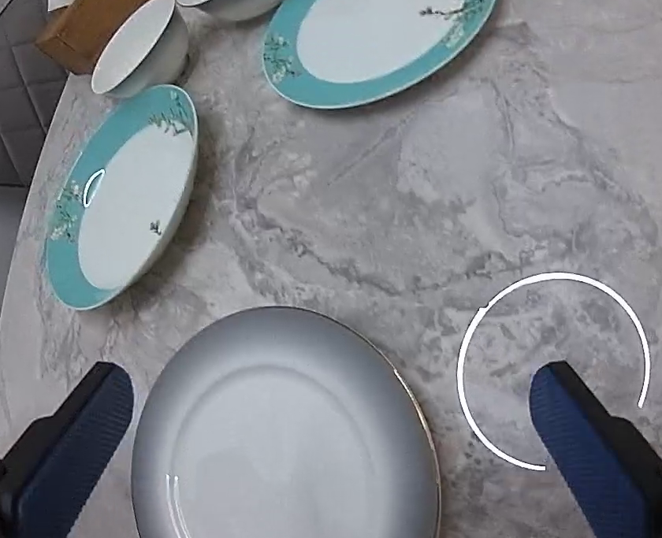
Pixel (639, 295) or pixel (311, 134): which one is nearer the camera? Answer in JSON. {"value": "pixel (639, 295)"}
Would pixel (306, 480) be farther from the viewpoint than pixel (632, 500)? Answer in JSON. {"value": true}
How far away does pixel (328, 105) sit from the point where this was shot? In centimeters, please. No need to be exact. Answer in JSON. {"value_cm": 30}
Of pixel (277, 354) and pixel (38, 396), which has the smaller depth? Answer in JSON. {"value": "pixel (277, 354)"}
